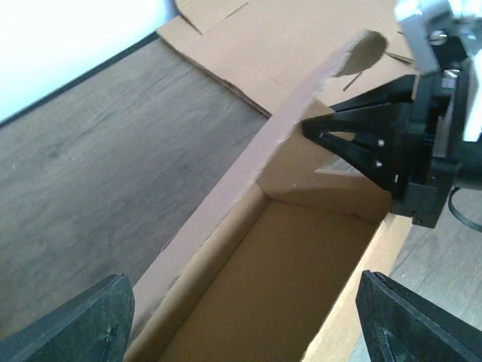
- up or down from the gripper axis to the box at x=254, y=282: down
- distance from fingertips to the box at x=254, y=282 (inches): 10
